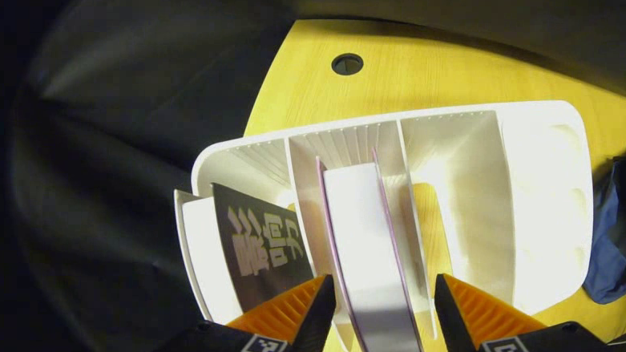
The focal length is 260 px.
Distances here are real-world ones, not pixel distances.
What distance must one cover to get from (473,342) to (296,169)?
0.16 meters

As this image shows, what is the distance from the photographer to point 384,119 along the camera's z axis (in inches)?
6.71

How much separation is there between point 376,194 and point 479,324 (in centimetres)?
8.5

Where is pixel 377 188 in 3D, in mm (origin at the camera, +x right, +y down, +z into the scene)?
(31, 7, 122)

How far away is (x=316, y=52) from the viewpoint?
15.63 inches

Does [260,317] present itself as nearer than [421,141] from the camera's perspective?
Yes

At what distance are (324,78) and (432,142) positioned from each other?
0.765 ft

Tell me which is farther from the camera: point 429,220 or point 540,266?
point 429,220

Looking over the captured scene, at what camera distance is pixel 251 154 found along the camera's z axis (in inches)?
8.14

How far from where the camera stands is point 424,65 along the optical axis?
0.35m

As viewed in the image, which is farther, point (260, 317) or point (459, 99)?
point (459, 99)

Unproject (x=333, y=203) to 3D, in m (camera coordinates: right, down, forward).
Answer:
(0.010, 0.015, 0.127)

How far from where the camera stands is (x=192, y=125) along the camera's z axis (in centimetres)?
49.2

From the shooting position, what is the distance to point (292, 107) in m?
0.38

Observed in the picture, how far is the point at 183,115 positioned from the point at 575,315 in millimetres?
852

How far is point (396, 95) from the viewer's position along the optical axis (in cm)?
34.9

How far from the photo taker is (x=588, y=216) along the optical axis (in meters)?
0.13
